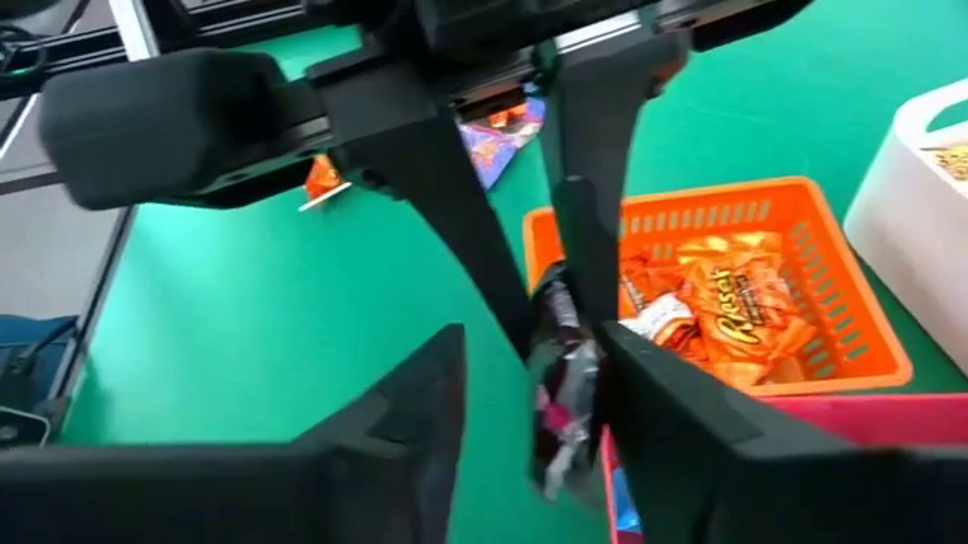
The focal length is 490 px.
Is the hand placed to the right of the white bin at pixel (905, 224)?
no
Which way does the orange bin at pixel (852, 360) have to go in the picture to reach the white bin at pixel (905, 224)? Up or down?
up
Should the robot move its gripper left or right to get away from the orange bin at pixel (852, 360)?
left
